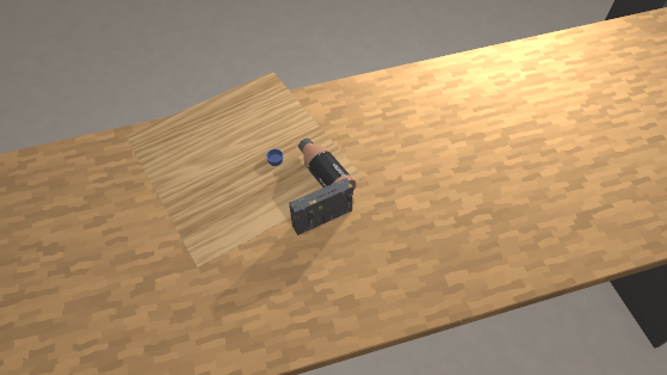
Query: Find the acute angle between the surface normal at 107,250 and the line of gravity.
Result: 0°
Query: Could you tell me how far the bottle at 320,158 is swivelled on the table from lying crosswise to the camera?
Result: 56°
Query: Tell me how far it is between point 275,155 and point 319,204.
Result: 209 mm
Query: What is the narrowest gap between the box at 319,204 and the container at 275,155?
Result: 146 mm
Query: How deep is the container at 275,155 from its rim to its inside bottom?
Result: 14 mm
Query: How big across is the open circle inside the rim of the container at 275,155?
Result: 32 mm
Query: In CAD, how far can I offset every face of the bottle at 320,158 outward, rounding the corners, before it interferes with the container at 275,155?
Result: 35 mm
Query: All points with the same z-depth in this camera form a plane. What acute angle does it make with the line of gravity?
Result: 54°
